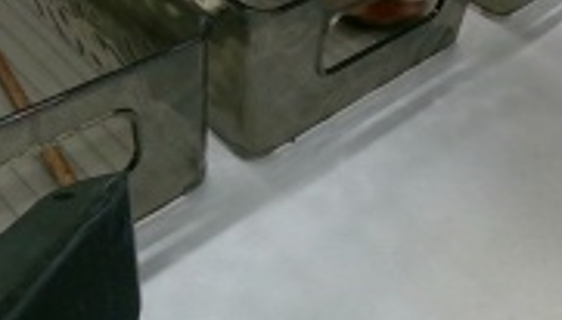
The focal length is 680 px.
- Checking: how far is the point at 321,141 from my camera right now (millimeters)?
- 303 millimeters
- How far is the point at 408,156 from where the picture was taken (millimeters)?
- 300 millimeters
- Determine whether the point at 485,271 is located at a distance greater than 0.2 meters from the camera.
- yes
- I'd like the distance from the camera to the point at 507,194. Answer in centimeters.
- 28.8 centimeters
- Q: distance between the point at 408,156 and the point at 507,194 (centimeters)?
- 4.6 centimeters
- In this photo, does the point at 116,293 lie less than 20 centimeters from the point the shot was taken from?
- yes
